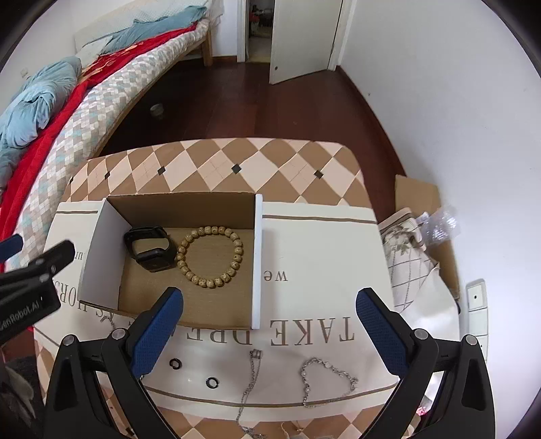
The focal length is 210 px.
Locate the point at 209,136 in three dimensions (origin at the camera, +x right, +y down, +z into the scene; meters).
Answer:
(-0.305, -0.477, 0.958)

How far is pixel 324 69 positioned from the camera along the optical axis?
4.907 ft

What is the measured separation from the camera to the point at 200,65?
4.716 feet

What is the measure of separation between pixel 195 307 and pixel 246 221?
112 millimetres

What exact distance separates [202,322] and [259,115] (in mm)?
1131

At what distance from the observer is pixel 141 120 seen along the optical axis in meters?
1.03

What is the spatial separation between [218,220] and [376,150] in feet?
3.67

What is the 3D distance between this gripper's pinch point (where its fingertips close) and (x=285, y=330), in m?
0.10

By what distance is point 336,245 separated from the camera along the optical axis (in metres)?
0.25

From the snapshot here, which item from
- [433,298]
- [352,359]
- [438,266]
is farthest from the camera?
[438,266]

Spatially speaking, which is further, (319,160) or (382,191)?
(382,191)

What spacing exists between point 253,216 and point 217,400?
8.27 inches

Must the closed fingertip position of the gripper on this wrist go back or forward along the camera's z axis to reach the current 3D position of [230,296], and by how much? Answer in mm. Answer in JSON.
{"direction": "forward", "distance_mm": 85}

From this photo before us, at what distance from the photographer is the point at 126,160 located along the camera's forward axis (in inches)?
11.56

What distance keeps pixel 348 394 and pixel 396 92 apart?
126.4 centimetres

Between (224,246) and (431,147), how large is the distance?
90.5 centimetres

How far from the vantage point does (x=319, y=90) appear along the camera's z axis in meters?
1.27

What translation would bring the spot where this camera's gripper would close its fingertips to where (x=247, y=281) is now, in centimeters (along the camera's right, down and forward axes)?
(-2.5, 2.1, 9.4)

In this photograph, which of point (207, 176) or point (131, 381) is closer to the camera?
point (131, 381)

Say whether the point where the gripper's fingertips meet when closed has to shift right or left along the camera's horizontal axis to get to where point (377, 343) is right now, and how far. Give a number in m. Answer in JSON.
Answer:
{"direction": "right", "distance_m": 0.049}

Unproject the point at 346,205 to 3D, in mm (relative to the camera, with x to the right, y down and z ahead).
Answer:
(108, -33, 276)

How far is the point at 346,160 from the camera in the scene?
31.9 cm

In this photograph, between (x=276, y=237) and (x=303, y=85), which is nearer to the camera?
(x=276, y=237)

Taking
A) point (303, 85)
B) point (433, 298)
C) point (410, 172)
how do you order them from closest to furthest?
point (433, 298), point (410, 172), point (303, 85)

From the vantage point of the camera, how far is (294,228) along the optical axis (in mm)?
256

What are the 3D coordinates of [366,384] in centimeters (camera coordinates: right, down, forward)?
(11.4, 18.2, 17.4)

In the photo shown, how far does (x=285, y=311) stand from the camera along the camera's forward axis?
212 mm
